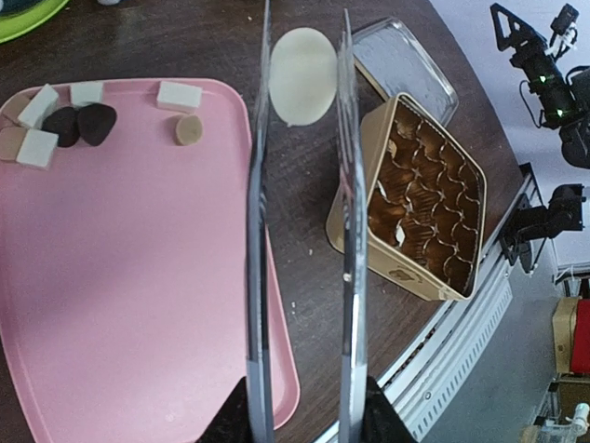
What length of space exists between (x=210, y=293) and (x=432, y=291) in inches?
9.07

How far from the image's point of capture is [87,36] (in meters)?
0.214

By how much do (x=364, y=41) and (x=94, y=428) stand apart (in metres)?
0.524

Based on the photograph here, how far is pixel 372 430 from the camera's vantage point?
61 millimetres

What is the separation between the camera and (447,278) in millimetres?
297

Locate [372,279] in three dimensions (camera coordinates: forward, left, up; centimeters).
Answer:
(31.3, -8.0, -6.0)

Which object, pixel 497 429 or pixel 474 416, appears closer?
pixel 474 416

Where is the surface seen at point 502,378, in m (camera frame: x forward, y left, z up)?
(0.409, -0.355, -0.268)

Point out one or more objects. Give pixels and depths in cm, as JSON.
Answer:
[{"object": "round cream-white chocolate", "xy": [301, 75], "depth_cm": 10.7}, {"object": "gold tin", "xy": [421, 196], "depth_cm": 31.3}, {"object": "pink board", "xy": [119, 277], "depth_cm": 20.2}]

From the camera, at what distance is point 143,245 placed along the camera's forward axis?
215mm

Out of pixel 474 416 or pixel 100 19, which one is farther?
pixel 474 416

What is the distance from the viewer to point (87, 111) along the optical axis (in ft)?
0.626

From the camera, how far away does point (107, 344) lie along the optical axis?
0.188m

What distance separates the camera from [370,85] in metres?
0.374

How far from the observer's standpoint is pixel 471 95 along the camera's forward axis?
525 millimetres

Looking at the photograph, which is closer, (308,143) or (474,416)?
(308,143)

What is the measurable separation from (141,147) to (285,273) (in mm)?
160

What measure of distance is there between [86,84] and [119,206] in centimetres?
9.9
